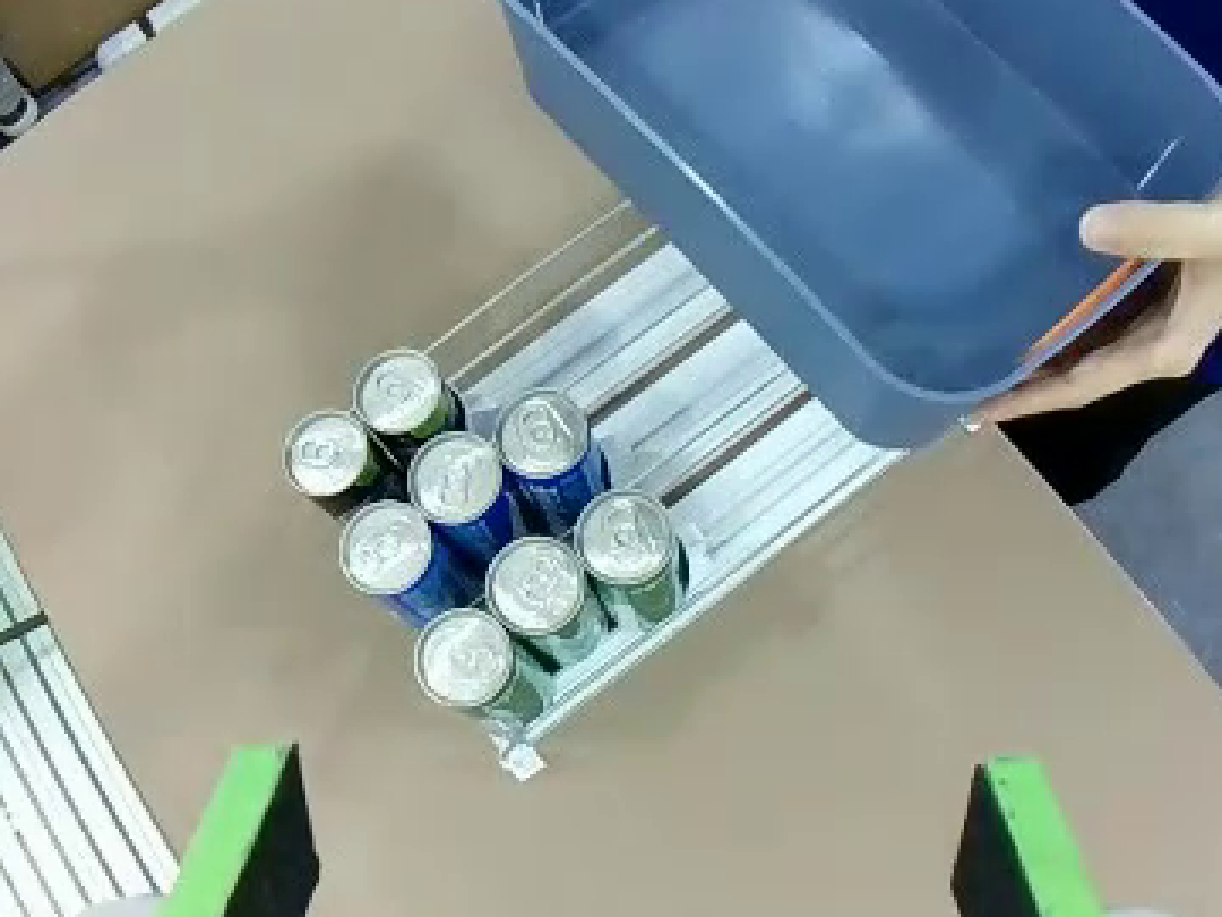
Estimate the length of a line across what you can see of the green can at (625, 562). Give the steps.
True span ~ 4.7 cm
Endpoints: (592, 579), (674, 538)
Apparent span = sqrt((674 - 592)**2 + (579 - 538)**2) = 92 px
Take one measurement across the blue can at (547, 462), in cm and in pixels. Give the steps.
True span ~ 4.7 cm
Endpoints: (512, 481), (591, 441)
Apparent span = sqrt((591 - 512)**2 + (481 - 441)**2) = 89 px
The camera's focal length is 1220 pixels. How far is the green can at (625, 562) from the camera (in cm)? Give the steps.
Depth = focal length * true span / apparent span = 1220 * 4.7 / 92 = 62.3 cm
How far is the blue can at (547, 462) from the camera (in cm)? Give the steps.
Depth = focal length * true span / apparent span = 1220 * 4.7 / 89 = 64.4 cm
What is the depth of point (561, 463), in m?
0.646
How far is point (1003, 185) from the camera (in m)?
0.563
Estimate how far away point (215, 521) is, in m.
0.814
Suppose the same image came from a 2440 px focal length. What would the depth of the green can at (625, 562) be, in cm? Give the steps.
Depth = focal length * true span / apparent span = 2440 * 4.7 / 92 = 124.7 cm
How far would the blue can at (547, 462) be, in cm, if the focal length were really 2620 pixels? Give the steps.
Depth = focal length * true span / apparent span = 2620 * 4.7 / 89 = 138.4 cm
